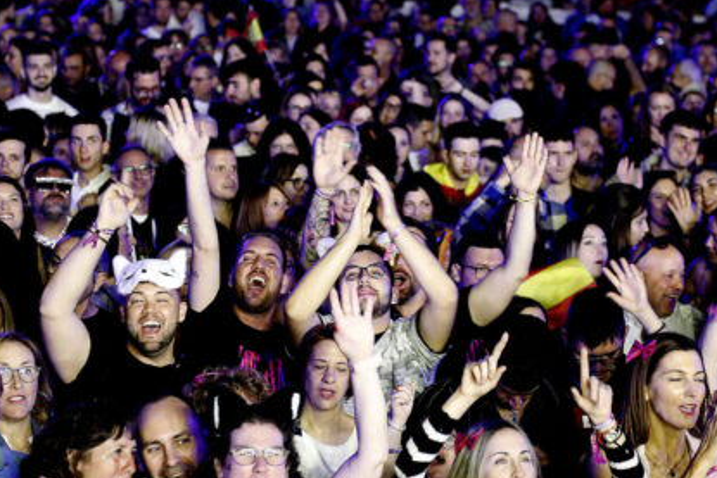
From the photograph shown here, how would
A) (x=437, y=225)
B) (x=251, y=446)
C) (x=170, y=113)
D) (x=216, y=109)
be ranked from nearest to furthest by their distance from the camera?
1. (x=251, y=446)
2. (x=170, y=113)
3. (x=437, y=225)
4. (x=216, y=109)

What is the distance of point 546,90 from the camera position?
1007 centimetres

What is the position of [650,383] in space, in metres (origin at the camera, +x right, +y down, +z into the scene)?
(0.94, 0.47, 4.49)

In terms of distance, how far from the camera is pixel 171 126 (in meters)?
5.30

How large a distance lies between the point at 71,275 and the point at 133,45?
18.2ft

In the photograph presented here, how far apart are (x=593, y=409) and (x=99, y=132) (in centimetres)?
370

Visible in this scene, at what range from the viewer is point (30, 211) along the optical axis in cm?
622

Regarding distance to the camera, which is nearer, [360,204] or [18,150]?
[360,204]

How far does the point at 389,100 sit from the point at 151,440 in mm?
4817

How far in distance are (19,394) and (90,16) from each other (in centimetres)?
678

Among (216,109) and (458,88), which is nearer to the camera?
(216,109)

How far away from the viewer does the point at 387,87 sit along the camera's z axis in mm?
9826

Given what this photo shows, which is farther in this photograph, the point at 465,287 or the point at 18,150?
the point at 18,150

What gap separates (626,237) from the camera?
257 inches

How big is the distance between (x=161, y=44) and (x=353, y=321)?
20.8ft

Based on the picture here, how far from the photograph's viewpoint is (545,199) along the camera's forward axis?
24.3 ft

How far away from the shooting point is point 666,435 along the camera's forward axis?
4470 millimetres

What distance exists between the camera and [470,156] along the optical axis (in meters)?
7.64

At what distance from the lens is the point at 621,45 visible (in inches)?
431

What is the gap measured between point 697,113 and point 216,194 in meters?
3.91

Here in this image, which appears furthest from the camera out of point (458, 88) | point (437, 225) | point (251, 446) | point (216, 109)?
point (458, 88)

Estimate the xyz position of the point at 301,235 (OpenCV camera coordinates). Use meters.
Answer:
(-0.24, -0.01, 6.05)

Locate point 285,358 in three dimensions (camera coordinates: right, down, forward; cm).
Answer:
(-26, 43, 513)
